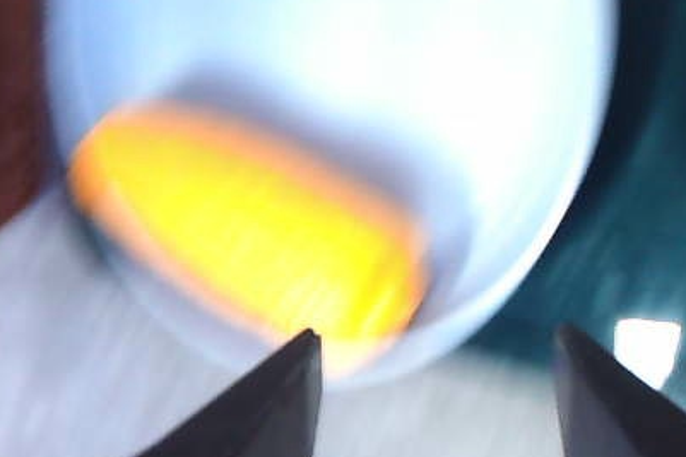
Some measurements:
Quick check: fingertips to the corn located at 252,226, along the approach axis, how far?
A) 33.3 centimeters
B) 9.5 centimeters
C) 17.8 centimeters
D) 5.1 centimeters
B)
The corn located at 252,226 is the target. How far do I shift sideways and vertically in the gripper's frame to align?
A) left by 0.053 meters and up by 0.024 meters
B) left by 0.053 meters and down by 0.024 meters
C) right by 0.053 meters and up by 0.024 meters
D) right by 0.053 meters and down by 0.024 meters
B)
